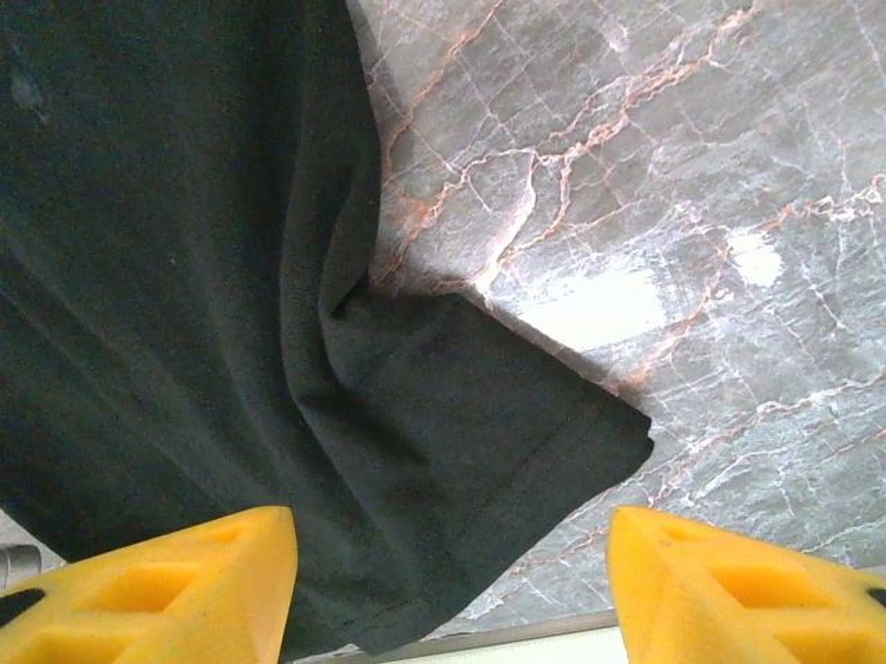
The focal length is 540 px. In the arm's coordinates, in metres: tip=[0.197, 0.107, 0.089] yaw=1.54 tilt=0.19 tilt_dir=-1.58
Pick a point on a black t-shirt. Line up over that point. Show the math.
Black t-shirt: at (208, 365)
Spot straight below the gripper: (497, 339)
Error right in the image ≈ -0.093 m
Error up in the image ≈ -0.016 m
Image right, in the arm's axes = (cos(yaw), sin(yaw)) = (cos(1.54), sin(1.54)) = (0.031, 1.000)
Image up, in the arm's axes = (-sin(yaw), cos(yaw)) = (-1.000, 0.031)
Move = error right × image right + error up × image up = -0.093 × (0.031, 1.000) + (-0.016) × (-1.000, 0.031) = (0.013, -0.093) m
Goal = tip + move = (0.197, 0.107) + (0.013, -0.093) = (0.210, 0.014) m
Distance to move = √(0.013² + (-0.093)²) = 0.094 m
Lined up to begin with (within 0.02 m)? 0.094 ≥ 0.02, so no
